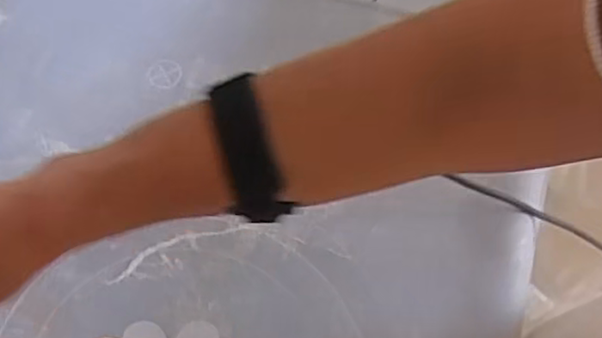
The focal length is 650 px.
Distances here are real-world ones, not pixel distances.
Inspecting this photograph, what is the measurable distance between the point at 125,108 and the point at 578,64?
0.32 meters

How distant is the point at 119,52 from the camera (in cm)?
51.0

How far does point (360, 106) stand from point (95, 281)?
232 millimetres

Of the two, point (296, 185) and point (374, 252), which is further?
point (374, 252)

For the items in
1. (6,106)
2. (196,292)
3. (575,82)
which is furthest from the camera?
(6,106)

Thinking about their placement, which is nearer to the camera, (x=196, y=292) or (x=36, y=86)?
(x=196, y=292)

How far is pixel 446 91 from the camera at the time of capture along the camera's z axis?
29.7cm

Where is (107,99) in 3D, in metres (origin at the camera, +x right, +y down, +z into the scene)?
(-0.147, -0.052, 0.492)

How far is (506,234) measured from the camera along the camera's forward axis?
468 millimetres

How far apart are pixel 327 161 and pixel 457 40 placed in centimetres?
7.5

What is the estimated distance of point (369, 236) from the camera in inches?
18.13

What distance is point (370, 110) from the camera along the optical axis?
0.30m

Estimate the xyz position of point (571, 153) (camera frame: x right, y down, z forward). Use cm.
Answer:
(11.8, -0.5, 30.2)

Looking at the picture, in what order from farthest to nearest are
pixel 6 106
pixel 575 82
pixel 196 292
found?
1. pixel 6 106
2. pixel 196 292
3. pixel 575 82

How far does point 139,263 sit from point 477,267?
0.23 m

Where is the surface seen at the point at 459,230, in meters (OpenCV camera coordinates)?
(0.110, 0.044, 0.468)

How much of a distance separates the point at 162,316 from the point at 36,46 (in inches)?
9.18

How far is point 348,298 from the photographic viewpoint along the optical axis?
438 millimetres

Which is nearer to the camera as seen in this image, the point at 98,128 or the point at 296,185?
the point at 296,185

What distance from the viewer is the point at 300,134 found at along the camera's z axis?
1.001ft

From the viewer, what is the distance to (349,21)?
0.54 meters

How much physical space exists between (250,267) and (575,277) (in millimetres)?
530

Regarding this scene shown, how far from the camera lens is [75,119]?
0.48m
